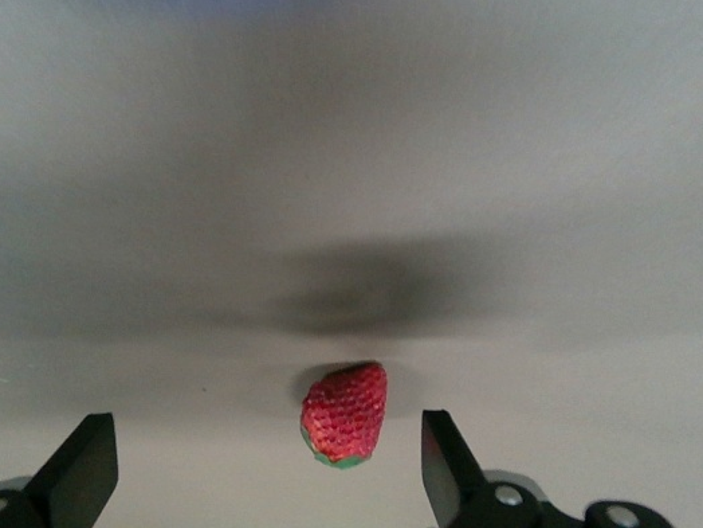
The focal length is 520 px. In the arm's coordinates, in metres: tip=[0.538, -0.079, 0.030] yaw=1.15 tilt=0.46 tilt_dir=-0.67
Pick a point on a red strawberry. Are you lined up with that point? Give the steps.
Red strawberry: at (344, 403)
Going straight down, the gripper lands at: (285, 337)
Error right in the image ≈ 0.023 m
Error up in the image ≈ -0.015 m
Image right, in the arm's axes = (cos(yaw), sin(yaw)) = (cos(1.15), sin(1.15)) = (0.408, 0.913)
Image up, in the arm's axes = (-sin(yaw), cos(yaw)) = (-0.913, 0.408)
Move = error right · image right + error up · image up = 0.023 · (0.408, 0.913) + (-0.015) · (-0.913, 0.408) = (0.023, 0.015) m
Goal = tip + move = (0.538, -0.079) + (0.023, 0.015) = (0.561, -0.064) m
Length of the move = √(0.023² + 0.015²) = 0.027 m
Lined up (within 0.02 m)? 0.027 ≥ 0.02, so no
